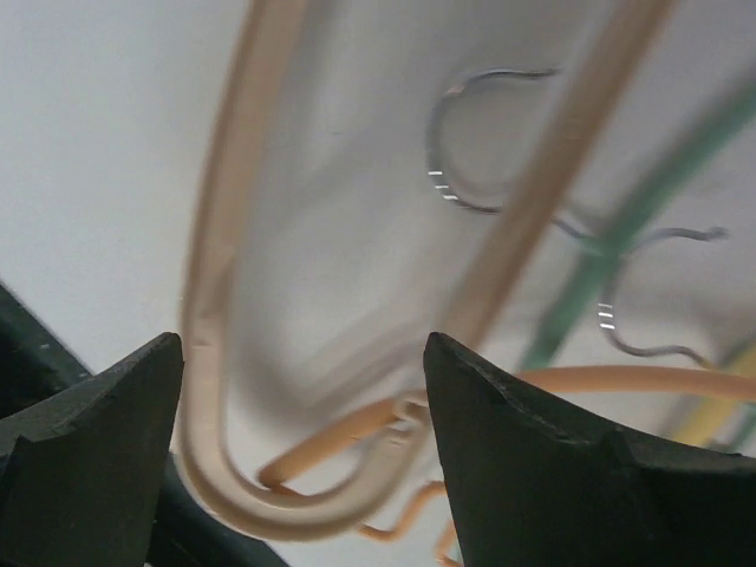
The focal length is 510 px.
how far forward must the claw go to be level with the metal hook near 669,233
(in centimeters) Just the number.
5.7

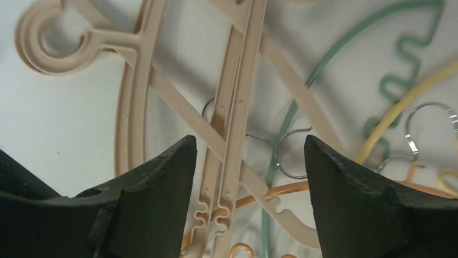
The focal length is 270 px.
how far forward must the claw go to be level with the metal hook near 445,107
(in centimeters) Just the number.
9.8

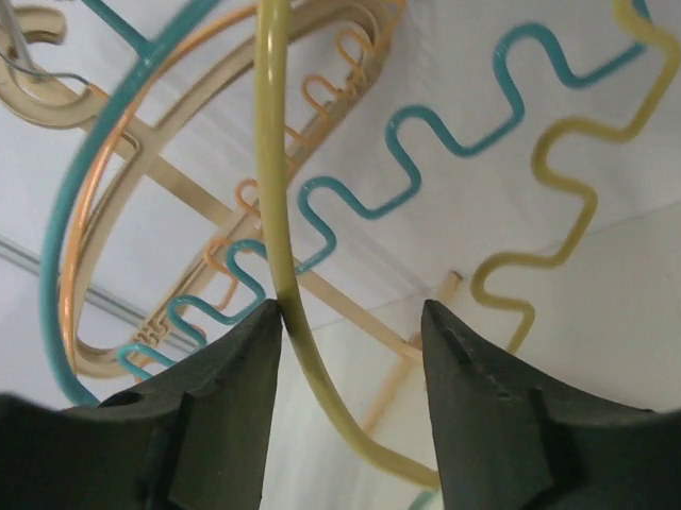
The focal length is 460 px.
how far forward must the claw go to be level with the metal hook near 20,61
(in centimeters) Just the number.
22.4

